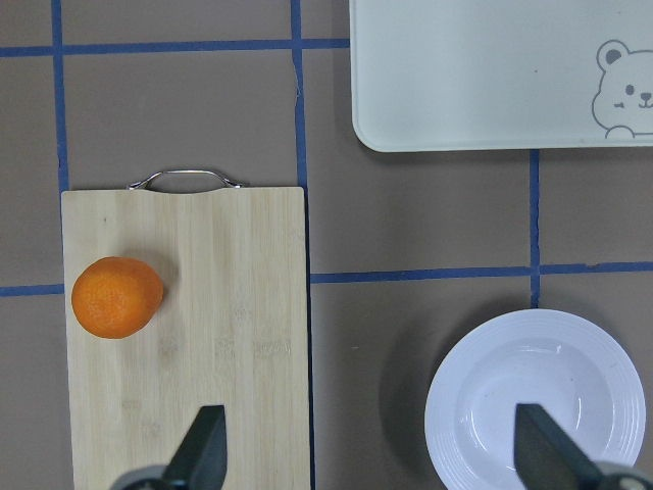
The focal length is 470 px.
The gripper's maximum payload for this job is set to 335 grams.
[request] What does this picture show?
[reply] It shows an orange fruit on a wooden cutting board, with a white plate and a white tray nearby, seen from above with dark gripper fingers at the bottom edge.
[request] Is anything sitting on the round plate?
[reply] No, it's empty.
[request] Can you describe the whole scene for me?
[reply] A light wooden board with a metal handle lies on a grey-brown tiled surface with blue lines, and an orange fruit rests on it. A white round plate is at the lower right, and a white tray with a bear drawing is at the upper right. Two dark gripper fingers reach in from the bottom edge.
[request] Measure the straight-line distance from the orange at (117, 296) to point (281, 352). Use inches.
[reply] About 6.6 in.
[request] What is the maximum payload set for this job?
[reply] 335 grams
